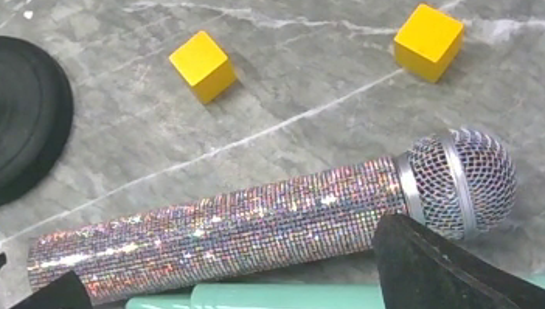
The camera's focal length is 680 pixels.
Along the viewing direction, how far away is point (180,193)? 36.4 cm
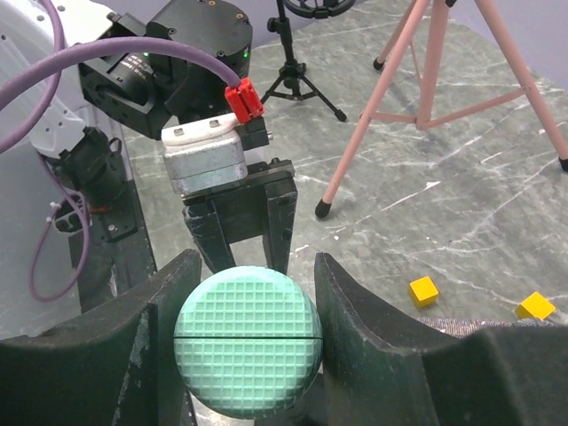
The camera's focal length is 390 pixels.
Along the viewing direction, how far away is point (441,300)? 47.4 cm
